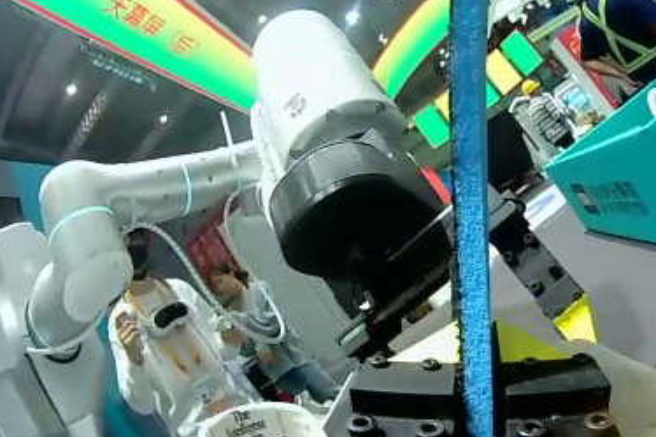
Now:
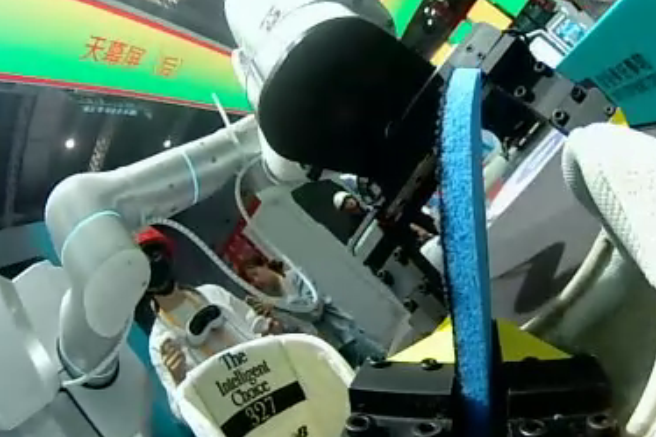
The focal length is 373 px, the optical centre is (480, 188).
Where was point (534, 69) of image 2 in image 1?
[525, 237]
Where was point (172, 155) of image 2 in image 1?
[173, 164]
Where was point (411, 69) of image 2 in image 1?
[417, 209]
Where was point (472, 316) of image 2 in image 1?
moved
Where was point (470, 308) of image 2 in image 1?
moved
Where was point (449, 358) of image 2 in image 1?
on the gripper
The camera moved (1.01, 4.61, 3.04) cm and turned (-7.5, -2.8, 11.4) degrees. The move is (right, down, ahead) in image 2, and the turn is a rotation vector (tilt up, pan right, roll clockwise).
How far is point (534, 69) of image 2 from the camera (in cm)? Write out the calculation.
Same point in image 1: (525, 237)
Lens distortion: small
Without the rotation = (525, 237) rotated by (7.5, 2.8, -11.4) degrees = (547, 177)
Parallax in y = 177 - 69 = 108 px
Pixels from centre = 177 - 188 = -11 px
Depth = (focal length · move down - pixels from centre · move ahead) / parallax = (373 · 4.61 - (-11) · 3.04) / 108 = (1719.53 - (-33.44)) / 108 = 1752.97 / 108 = 16.2 cm
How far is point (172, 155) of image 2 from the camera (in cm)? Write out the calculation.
Same point in image 1: (173, 164)
Lens distortion: too large to triangulate
Depth ≈ 43.8 cm
